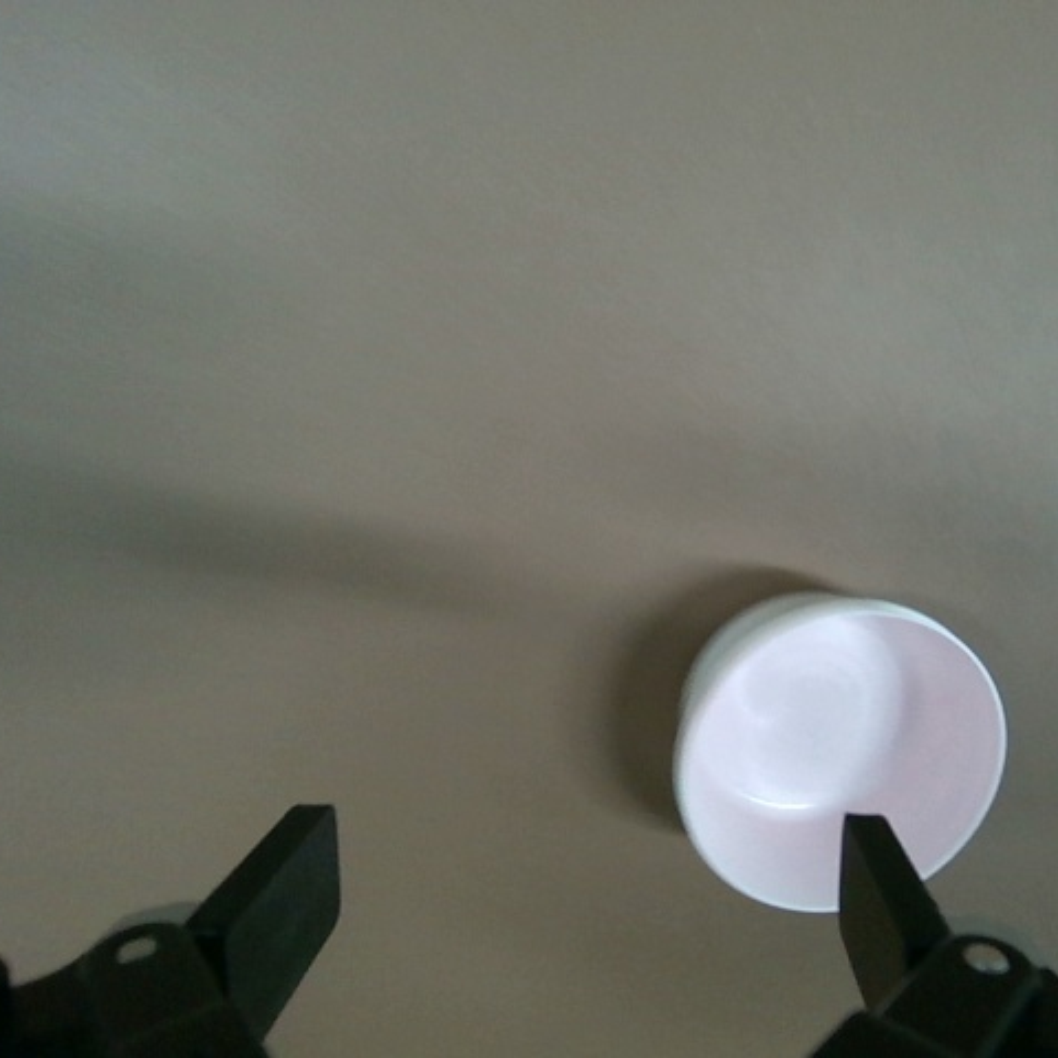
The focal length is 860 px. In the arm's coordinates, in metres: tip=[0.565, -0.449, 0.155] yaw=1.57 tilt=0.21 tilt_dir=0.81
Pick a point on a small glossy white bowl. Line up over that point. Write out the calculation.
Small glossy white bowl: at (737, 642)
Spot straight below the gripper: (549, 610)
Gap right in the picture ≈ 0.064 m
Gap up in the picture ≈ -0.009 m
Picture right, in the arm's axes = (cos(yaw), sin(yaw)) = (cos(1.57), sin(1.57)) = (0.001, 1.000)
Picture up, in the arm's axes = (-sin(yaw), cos(yaw)) = (-1.000, 0.001)
Move = gap right · picture right + gap up · picture up = 0.064 · (0.001, 1.000) + (-0.009) · (-1.000, 0.001) = (0.009, 0.064) m
Goal = tip + move = (0.565, -0.449) + (0.009, 0.064) = (0.574, -0.385) m
Distance to move = √(0.009² + 0.064²) = 0.065 m
Lined up to begin with (within 0.02 m)? 0.065 ≥ 0.02, so no
